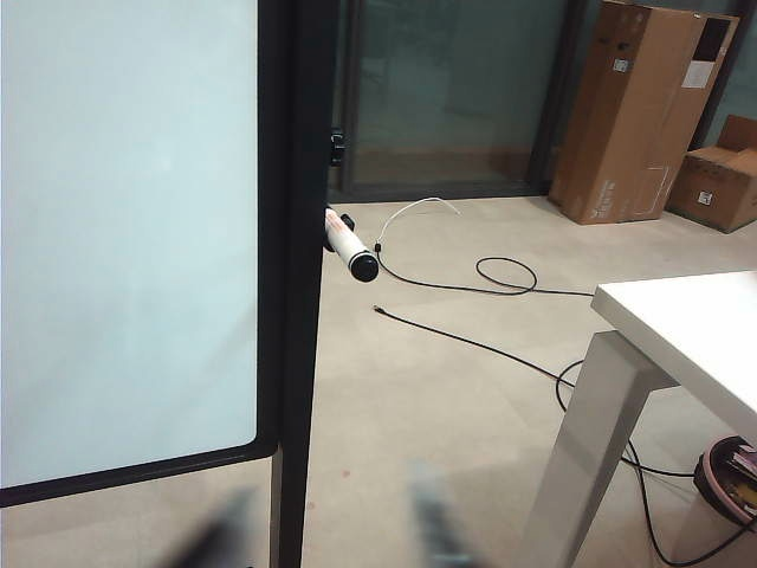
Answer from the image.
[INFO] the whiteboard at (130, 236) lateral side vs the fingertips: left
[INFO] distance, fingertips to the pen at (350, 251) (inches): 7.8
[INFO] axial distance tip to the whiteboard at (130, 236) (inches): 7.6
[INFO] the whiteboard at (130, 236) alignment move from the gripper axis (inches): 5.1 left, 1.9 down
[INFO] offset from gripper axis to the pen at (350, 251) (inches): 0.5 left, 2.1 down
